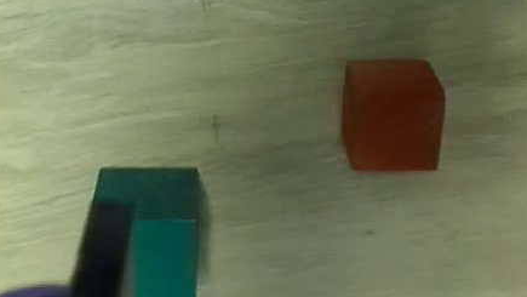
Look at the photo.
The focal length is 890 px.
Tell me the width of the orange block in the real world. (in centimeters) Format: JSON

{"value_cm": 4.6}

